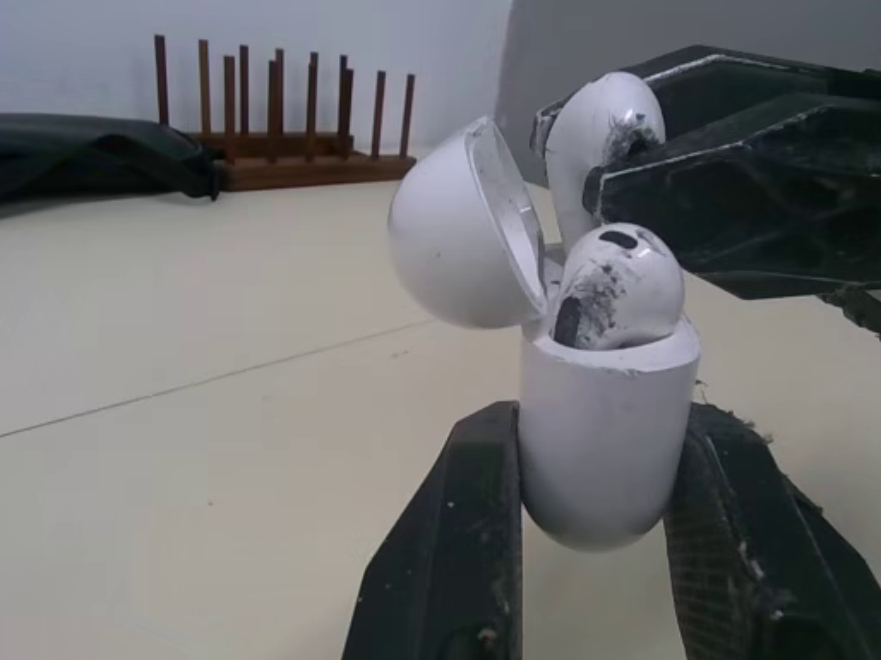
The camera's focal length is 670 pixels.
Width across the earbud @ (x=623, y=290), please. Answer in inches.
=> 0.5 in
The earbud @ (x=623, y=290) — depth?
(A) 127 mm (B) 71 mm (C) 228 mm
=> B
